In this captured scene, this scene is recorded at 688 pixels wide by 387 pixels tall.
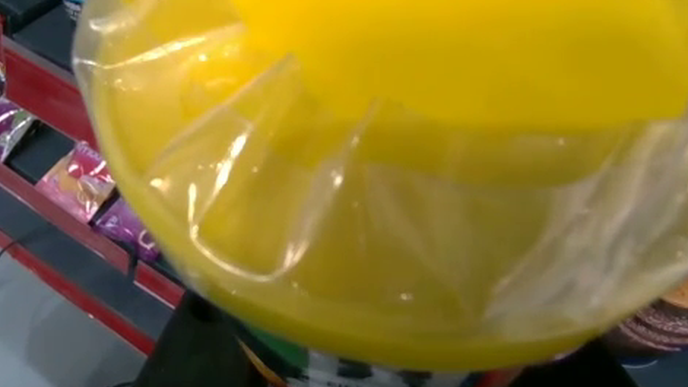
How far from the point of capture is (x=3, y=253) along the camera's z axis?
1122 millimetres

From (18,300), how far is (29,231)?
0.168 metres

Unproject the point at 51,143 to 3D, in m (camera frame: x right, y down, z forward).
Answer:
(-0.478, -0.081, 0.762)

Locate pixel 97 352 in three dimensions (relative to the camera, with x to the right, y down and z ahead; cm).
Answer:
(-55.4, 35.8, 104.8)

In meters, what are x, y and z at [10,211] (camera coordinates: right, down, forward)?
(-0.777, 0.041, 1.081)

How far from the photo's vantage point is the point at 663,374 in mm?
264

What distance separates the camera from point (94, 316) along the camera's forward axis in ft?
3.424

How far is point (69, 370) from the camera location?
3.372 ft

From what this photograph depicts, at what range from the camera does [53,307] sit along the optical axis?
1.083 m

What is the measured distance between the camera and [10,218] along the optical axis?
107.2 cm

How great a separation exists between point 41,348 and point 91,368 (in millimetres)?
127

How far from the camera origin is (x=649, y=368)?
0.265 meters

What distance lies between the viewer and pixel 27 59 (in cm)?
32.7

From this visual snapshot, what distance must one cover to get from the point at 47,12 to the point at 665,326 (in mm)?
449

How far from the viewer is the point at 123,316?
101.0cm

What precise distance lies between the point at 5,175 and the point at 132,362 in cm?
51.5
